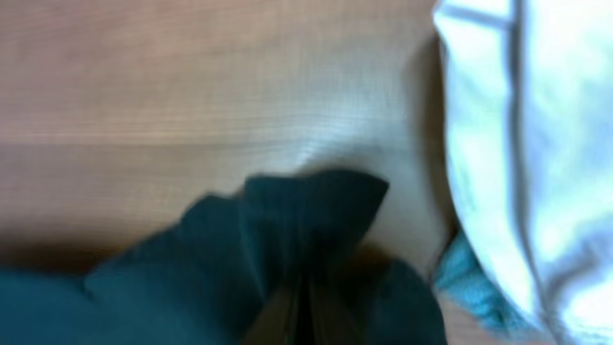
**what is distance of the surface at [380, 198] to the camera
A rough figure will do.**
25 cm

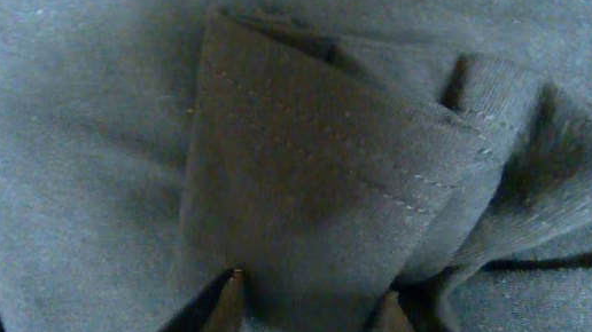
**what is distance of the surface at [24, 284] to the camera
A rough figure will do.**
12 cm

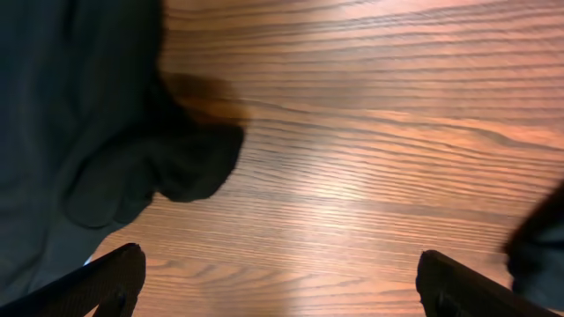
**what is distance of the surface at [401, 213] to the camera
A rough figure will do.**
23 cm

